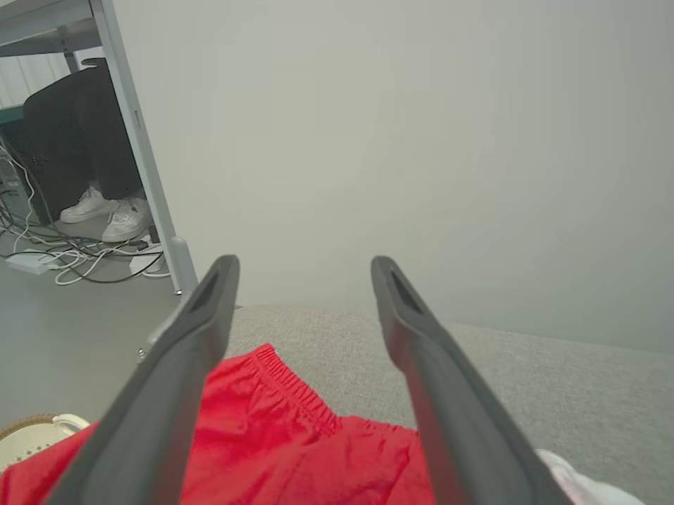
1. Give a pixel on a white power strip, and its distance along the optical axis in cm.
x=29, y=262, 114.5 cm
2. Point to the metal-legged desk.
x=6, y=28
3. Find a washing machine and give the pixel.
No washing machine in view, so I can't say.
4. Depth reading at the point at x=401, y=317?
Around 7.9 cm.
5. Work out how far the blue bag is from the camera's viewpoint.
I can't answer that: there isn't a blue bag in the photo.
